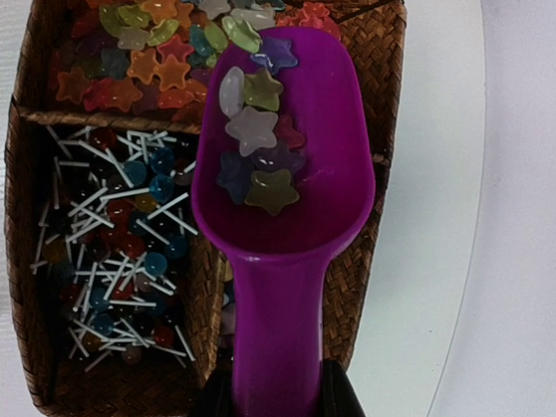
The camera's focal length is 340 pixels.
The z-distance from the camera to the spot at (x=541, y=235) is 323 mm.
The photo places the spot at (x=53, y=2) at a depth of 115 mm.
The range from the camera to the spot at (x=139, y=388) is 171 mm.
When the spot at (x=71, y=105) and the spot at (x=296, y=415) are compared by camera distance, the farther is the spot at (x=71, y=105).
Checking the spot at (x=404, y=378) against the spot at (x=109, y=358), the one with less depth is the spot at (x=109, y=358).
